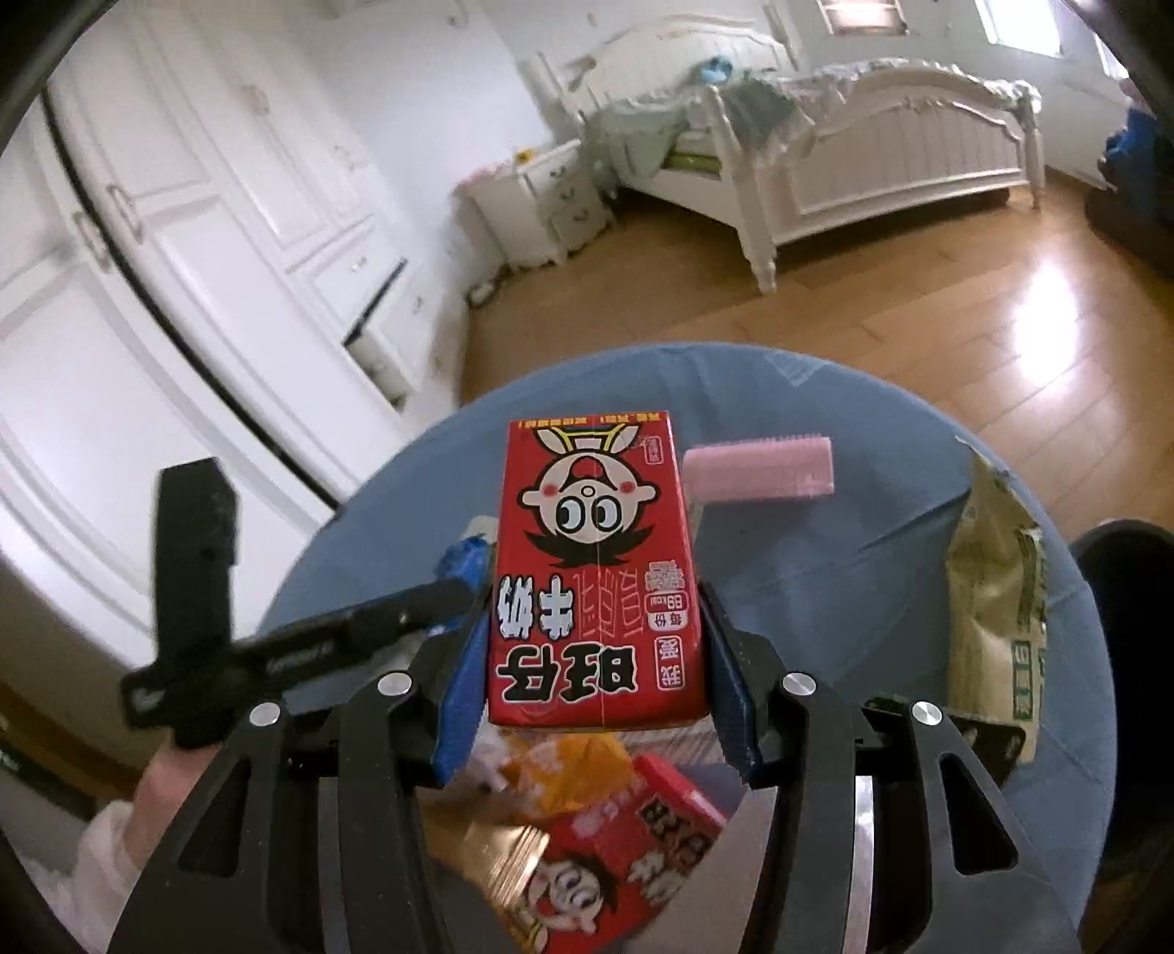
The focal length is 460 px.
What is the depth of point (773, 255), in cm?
123.1
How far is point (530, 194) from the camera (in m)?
1.976
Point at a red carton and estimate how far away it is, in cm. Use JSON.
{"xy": [596, 621], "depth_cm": 10.3}
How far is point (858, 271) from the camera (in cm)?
121.1
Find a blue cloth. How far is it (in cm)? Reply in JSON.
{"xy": [841, 577], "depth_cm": 17.2}
